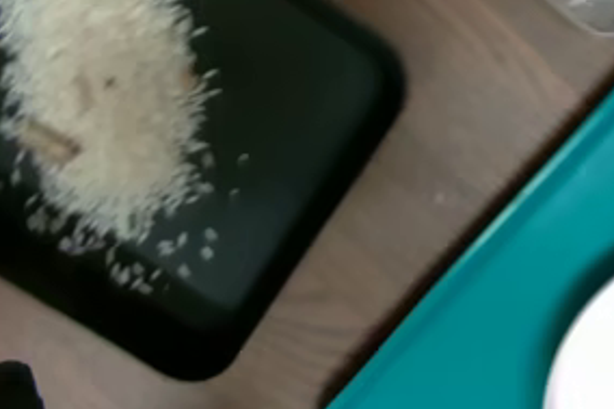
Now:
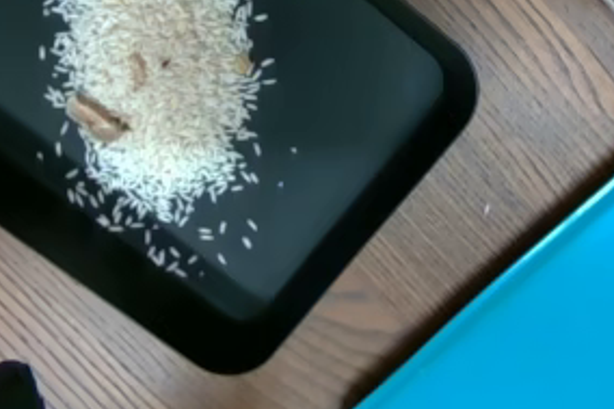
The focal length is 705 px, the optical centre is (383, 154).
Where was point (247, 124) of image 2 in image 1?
[197, 135]
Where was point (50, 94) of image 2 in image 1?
[3, 125]
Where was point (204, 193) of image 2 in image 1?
[161, 207]
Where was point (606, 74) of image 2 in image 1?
[540, 55]
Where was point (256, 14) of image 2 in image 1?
[196, 27]
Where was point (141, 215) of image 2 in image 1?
[102, 234]
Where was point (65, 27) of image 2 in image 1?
[13, 57]
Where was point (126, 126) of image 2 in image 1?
[79, 148]
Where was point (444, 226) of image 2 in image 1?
[398, 218]
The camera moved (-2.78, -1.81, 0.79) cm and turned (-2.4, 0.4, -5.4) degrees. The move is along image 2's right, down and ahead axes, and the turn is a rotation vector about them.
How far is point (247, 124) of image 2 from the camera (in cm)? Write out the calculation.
In image 1: (197, 135)
Lens distortion: small
Corrected for the turn = (197, 135) rotated by (2.4, -0.4, 5.4) degrees = (195, 88)
Shift in x = 195 - 247 = -52 px
Pixels from centre = 195 - 383 = -188 px
Depth = (focal length × move right - pixels from centre × move ahead) / shift = (705 × (-2.78) - (-188) × 0.79) / (-52) = (-1959.9 - (-148.52)) / (-52) = -1811.38 / (-52) = 34.8 cm
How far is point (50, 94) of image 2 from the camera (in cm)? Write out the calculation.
In image 1: (3, 125)
Lens distortion: small
Corrected for the turn = (3, 125) rotated by (2.4, -0.4, 5.4) degrees = (1, 59)
Shift in x = 1 - 50 = -49 px
Pixels from centre = 1 - 383 = -382 px
Depth = (focal length × move right - pixels from centre × move ahead) / shift = (705 × (-2.78) - (-382) × 0.79) / (-49) = (-1959.9 - (-301.78)) / (-49) = -1658.12 / (-49) = 33.8 cm
